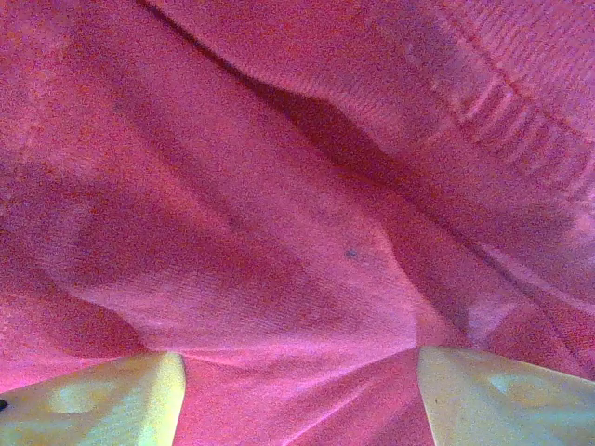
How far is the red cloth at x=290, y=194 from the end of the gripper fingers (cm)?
4.7 centimeters
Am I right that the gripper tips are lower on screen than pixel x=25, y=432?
no
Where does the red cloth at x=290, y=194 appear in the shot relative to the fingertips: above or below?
above
